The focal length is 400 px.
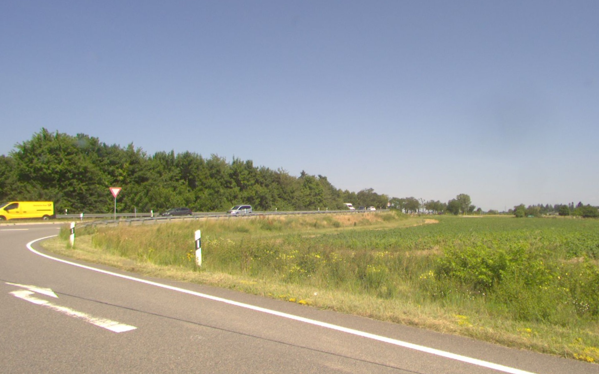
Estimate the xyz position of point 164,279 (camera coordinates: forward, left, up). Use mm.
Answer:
(9086, 2946, -1962)

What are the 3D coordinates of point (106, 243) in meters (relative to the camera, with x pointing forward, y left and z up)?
(18.37, 8.41, -2.38)

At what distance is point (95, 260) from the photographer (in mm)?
12393

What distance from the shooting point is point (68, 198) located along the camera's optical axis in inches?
2010

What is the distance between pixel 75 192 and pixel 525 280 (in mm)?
53426

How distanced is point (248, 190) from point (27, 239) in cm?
5289

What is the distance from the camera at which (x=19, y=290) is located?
7682 millimetres

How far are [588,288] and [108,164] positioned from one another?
2325 inches

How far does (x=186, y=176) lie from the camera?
7230 cm

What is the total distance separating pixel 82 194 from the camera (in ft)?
168

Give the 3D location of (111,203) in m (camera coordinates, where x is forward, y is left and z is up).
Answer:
(53.56, 23.83, -2.06)

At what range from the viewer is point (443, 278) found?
9.19 meters

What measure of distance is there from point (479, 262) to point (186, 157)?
210 feet

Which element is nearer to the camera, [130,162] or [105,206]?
[105,206]

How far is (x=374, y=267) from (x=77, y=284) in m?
6.10

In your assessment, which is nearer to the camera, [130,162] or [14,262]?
[14,262]

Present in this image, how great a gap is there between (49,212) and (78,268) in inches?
1418

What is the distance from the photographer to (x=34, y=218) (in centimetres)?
3796

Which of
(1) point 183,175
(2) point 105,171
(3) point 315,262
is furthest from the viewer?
(1) point 183,175

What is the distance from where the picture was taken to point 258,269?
456 inches

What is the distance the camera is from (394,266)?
419 inches

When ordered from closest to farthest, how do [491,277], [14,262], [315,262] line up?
1. [491,277]
2. [315,262]
3. [14,262]

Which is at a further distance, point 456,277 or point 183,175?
point 183,175
